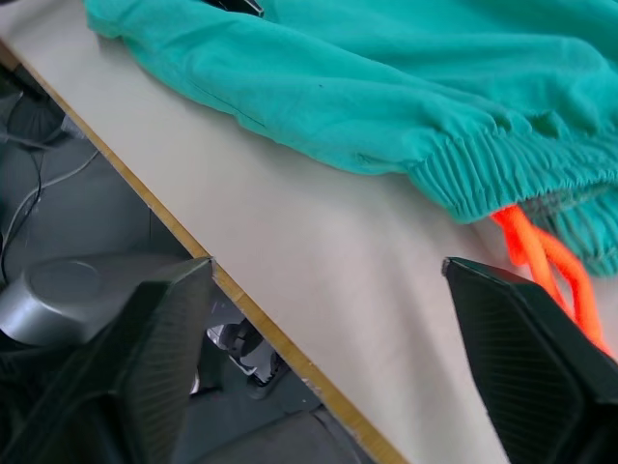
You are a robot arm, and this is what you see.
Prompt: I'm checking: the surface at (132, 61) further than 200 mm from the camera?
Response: yes

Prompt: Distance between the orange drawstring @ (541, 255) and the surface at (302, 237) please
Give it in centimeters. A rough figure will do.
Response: ~9 cm

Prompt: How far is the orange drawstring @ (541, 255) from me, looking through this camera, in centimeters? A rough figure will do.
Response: ~12 cm

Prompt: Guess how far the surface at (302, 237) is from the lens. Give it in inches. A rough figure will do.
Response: ~7 in

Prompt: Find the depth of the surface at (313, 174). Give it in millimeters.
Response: ~180 mm

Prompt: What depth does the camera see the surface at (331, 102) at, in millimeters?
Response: ~155 mm

